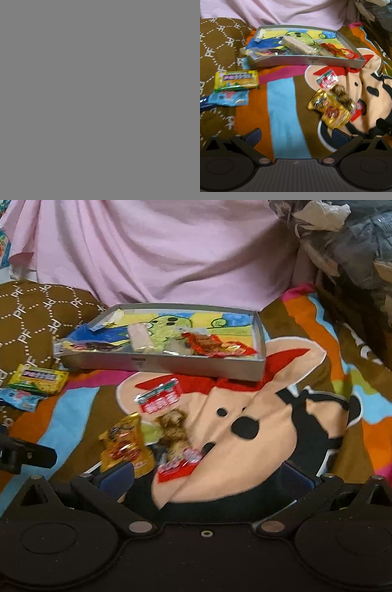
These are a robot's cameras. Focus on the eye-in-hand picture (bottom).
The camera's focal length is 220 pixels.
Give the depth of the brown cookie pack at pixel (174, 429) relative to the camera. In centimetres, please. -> Approx. 26.9 centimetres.
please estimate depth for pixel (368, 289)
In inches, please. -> Approx. 11.4 inches.
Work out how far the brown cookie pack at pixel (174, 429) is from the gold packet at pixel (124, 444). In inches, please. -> Approx. 2.5 inches.
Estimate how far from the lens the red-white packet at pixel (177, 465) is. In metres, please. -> Approx. 0.236 metres.
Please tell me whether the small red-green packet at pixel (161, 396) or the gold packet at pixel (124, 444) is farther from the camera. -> The small red-green packet.
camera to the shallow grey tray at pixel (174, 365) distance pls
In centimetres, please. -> Approx. 32.1 centimetres.
